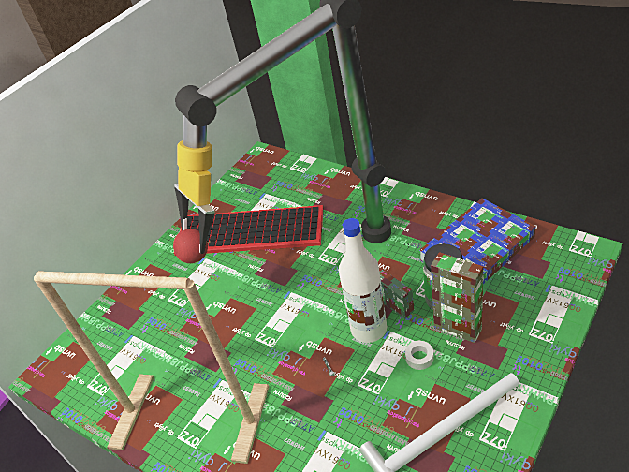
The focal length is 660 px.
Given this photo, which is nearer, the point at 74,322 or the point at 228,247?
the point at 74,322

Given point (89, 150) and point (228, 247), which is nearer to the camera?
point (89, 150)

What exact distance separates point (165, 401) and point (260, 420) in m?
0.206

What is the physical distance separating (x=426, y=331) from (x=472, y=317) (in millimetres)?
123

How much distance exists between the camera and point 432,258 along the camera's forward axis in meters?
1.291

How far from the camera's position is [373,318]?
128.4cm

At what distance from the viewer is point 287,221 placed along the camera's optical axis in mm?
1611

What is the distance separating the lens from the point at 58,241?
1407 millimetres

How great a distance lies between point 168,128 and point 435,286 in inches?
29.85

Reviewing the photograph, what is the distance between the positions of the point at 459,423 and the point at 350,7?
752 mm

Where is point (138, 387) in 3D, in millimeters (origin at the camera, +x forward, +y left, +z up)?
(1337, 352, -304)

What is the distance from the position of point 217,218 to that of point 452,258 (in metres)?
0.678

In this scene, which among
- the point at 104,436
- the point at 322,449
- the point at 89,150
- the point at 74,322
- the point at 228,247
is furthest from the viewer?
the point at 228,247

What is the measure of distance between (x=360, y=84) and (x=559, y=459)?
1.292m

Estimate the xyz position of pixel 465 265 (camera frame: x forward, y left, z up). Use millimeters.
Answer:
(1184, -276, -54)

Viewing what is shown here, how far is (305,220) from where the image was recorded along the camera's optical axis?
1598mm

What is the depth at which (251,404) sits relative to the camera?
1265mm

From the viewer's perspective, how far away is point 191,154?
3.768ft

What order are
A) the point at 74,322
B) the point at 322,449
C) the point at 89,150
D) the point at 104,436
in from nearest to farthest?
the point at 74,322, the point at 322,449, the point at 104,436, the point at 89,150

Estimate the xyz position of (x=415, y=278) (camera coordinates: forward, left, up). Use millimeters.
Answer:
(1434, -221, -94)

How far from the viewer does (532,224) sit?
1445 millimetres

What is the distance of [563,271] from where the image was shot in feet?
4.531
